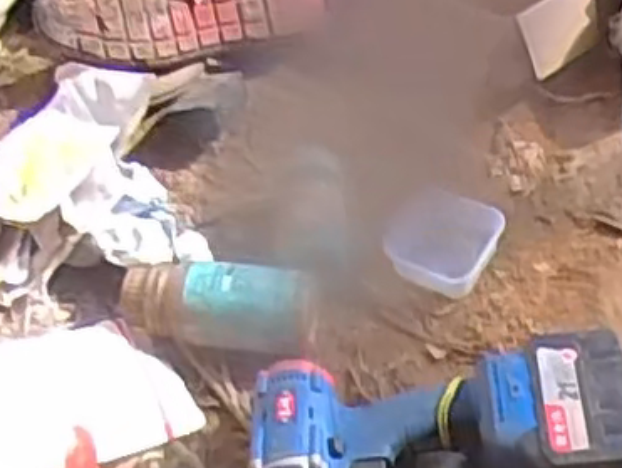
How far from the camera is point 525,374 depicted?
718mm

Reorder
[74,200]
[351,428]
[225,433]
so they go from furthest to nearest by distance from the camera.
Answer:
[74,200], [225,433], [351,428]

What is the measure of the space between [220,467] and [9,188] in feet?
0.946

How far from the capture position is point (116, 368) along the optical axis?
84.4 centimetres

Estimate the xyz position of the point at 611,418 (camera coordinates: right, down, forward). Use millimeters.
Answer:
(198, 121, 687)

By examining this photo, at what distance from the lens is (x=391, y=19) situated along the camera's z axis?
44.54 inches

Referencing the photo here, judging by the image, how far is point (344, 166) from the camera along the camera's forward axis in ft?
3.560

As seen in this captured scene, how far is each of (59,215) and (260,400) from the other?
24.4 cm

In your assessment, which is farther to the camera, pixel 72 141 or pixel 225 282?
pixel 72 141

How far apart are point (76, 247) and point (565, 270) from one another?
41.0 cm

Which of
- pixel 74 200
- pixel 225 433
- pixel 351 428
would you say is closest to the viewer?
pixel 351 428

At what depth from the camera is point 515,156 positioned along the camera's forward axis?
0.973 m

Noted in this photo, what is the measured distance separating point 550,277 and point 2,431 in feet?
1.465

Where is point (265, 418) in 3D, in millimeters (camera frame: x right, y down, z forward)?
(-32, 130, 745)

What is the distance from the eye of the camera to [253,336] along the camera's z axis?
0.856m

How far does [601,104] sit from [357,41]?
265 mm

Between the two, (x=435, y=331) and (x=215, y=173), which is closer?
(x=435, y=331)

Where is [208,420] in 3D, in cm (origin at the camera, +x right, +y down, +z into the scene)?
(-7.9, 14.4, 82.0)

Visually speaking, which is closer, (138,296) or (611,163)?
(138,296)

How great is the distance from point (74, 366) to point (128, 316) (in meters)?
0.061

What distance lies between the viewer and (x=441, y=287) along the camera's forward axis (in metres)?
0.873

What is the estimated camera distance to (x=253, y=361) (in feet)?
2.832

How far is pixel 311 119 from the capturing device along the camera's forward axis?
110.4 centimetres
